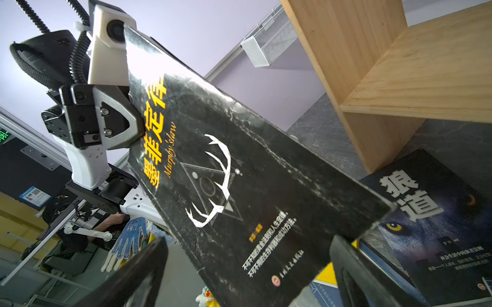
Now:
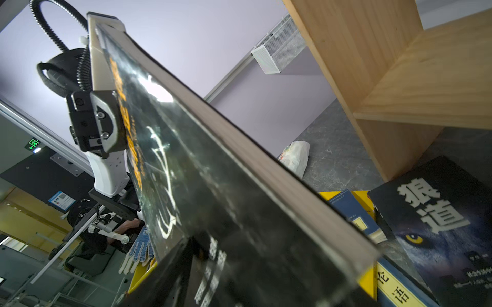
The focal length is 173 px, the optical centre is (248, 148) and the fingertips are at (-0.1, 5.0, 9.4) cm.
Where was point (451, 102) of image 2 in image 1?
[431, 95]
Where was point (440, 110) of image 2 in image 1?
[421, 103]
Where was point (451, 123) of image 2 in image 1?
[431, 115]
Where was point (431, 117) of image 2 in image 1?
[413, 109]
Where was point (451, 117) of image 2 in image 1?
[431, 109]
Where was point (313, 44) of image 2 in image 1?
[302, 34]
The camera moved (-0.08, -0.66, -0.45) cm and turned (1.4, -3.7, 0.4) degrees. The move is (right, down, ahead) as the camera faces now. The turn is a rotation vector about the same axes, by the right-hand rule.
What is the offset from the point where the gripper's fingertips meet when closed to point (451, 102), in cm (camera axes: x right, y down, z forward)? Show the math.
Match in image 1: (431, 95)
Lens distortion: small
Corrected for the turn = (431, 95) rotated by (-1.4, 3.7, -0.4) degrees = (454, 94)
Disparity in y = 94 - 102 = -8 px, too small to triangulate
Depth: about 19.4 cm
Right of the camera: about 22.9 cm
Down from the camera: about -4.8 cm
From the fingertips = (right, down, depth) - fingertips = (22.9, -4.8, 19.4) - (-0.1, 5.0, 9.4) = (23.0, -9.8, 10.0) cm
Would the fingertips close on that exact spot? no
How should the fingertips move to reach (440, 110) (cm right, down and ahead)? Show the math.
Match in image 1: (421, 103)
Lens distortion: small
Corrected for the turn = (421, 103) rotated by (-1.4, 3.7, -0.4) degrees = (443, 103)
Disparity in y = 103 - 110 = -7 px, too small to triangulate
Depth: about 19.6 cm
Right of the camera: about 21.9 cm
Down from the camera: about -4.0 cm
From the fingertips = (right, down, depth) - fingertips = (21.9, -4.0, 19.6) - (-0.1, 5.0, 9.4) = (22.0, -9.0, 10.2) cm
Would the fingertips close on that exact spot? no
